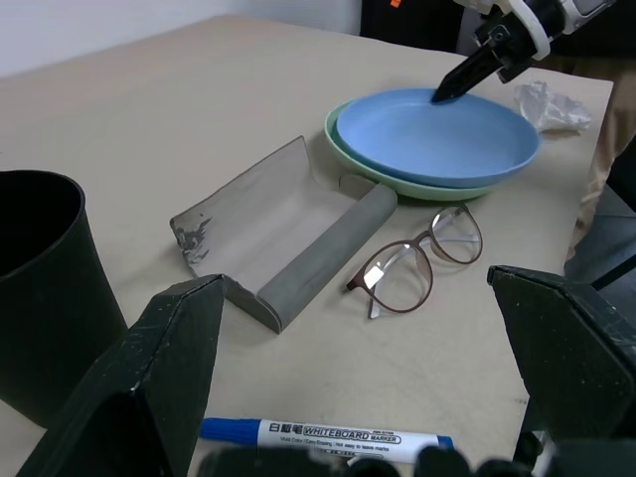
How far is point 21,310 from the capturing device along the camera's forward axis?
13.6 cm

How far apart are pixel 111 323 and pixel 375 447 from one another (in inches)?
5.40

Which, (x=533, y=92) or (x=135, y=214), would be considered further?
(x=533, y=92)

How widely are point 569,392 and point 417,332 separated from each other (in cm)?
18.0

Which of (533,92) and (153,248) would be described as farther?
(533,92)

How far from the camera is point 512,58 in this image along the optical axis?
0.366m

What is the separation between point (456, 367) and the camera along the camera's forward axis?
23.2 centimetres

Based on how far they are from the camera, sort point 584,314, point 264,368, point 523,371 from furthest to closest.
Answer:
point 264,368
point 523,371
point 584,314

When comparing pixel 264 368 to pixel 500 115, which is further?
pixel 500 115

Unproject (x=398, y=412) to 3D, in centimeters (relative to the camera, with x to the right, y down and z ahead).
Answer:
(4.3, 9.3, 21.1)

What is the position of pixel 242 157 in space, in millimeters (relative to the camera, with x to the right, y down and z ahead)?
(-75, -82, 387)

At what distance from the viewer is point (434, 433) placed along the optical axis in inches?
7.97

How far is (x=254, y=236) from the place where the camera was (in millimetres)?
307

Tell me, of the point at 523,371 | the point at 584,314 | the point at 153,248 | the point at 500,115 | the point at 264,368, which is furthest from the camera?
the point at 500,115

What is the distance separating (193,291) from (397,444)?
0.142 m

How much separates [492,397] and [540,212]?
0.189 m

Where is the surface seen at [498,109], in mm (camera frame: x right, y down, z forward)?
(186, -136, 404)

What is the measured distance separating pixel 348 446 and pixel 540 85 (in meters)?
0.469

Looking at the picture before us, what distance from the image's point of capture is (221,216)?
0.899ft

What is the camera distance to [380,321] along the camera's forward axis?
0.252 m

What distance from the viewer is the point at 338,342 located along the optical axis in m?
0.242

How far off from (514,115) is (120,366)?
1.387ft

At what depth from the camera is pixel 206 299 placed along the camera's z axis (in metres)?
0.088
